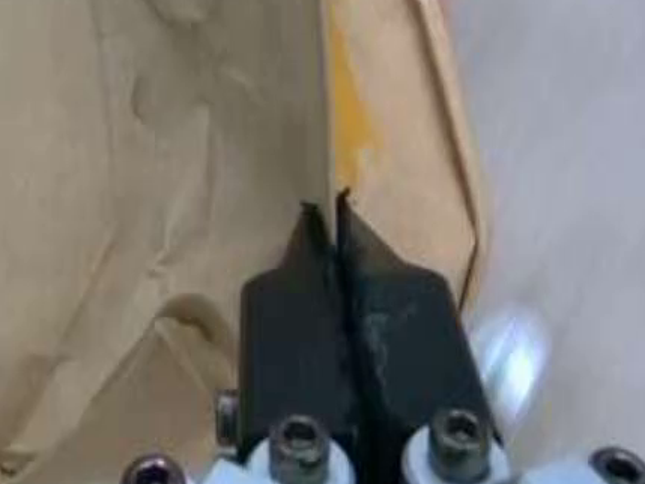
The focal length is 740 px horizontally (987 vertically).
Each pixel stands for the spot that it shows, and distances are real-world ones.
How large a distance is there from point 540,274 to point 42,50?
0.55 metres

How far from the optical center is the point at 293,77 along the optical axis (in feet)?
0.50

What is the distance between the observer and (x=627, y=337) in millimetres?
670

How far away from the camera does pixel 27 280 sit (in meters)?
0.16

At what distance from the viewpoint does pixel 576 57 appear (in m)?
0.89

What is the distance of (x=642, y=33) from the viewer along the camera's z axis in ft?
3.40

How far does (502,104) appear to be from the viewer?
750 millimetres

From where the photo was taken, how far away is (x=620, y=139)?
0.85 meters

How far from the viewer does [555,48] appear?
877 millimetres

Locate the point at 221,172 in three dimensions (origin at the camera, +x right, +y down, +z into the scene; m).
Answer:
(-0.023, -0.012, 0.164)

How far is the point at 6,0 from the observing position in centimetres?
16.4

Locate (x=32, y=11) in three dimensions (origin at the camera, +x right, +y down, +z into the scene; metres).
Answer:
(-0.068, -0.040, 0.166)

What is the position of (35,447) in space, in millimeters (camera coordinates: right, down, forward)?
(-62, 34, 154)

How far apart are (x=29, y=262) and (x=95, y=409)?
2.9 centimetres

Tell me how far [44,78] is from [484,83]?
0.63 meters

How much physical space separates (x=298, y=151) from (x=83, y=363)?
0.06m

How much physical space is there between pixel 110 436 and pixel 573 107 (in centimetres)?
75.7
